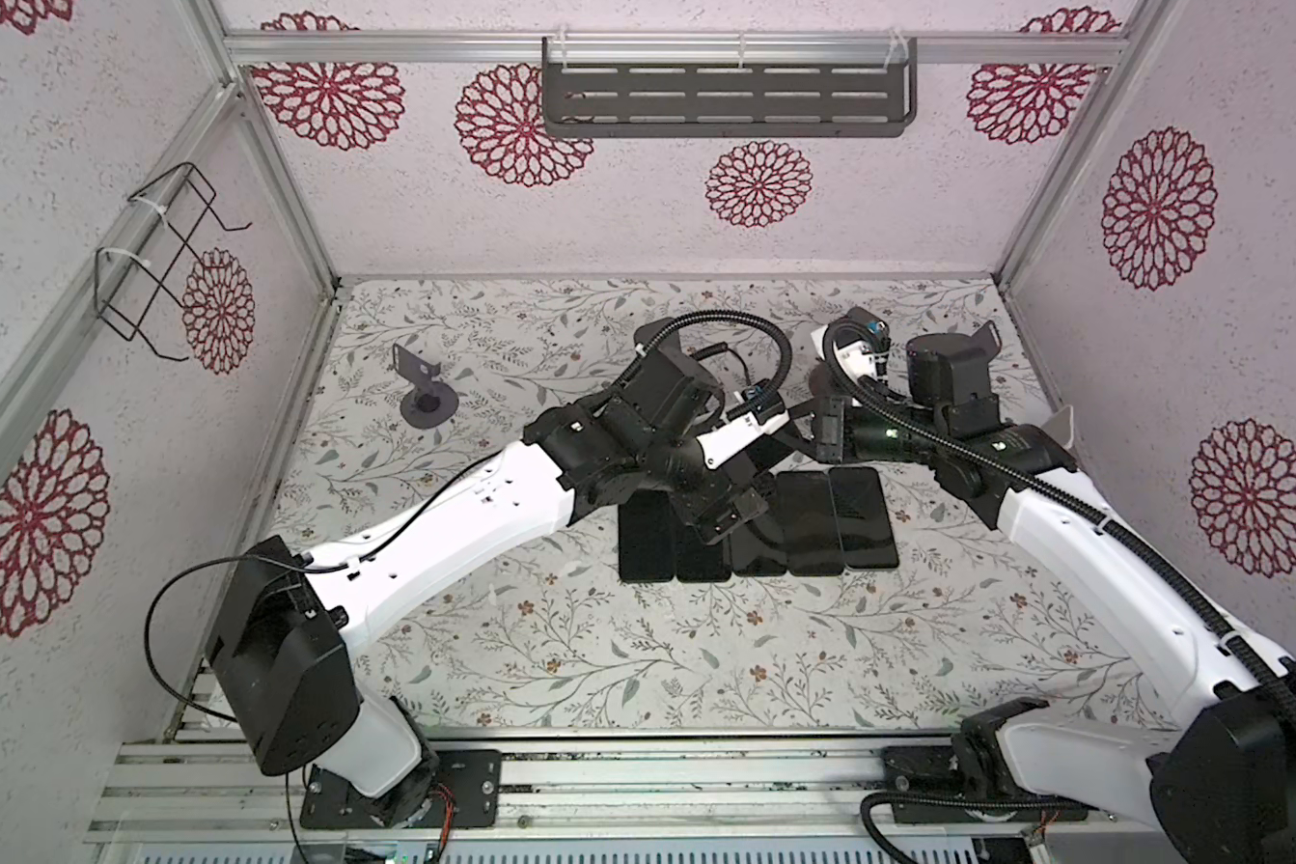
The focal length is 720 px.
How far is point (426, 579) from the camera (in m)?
0.469
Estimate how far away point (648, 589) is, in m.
0.897
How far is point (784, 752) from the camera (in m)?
0.790
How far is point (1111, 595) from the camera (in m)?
0.483
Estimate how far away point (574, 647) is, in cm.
85.4
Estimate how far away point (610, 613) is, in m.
0.878
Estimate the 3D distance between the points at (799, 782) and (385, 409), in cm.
72.9
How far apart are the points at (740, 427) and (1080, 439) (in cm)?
72.4
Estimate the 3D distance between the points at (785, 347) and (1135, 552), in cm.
27.8
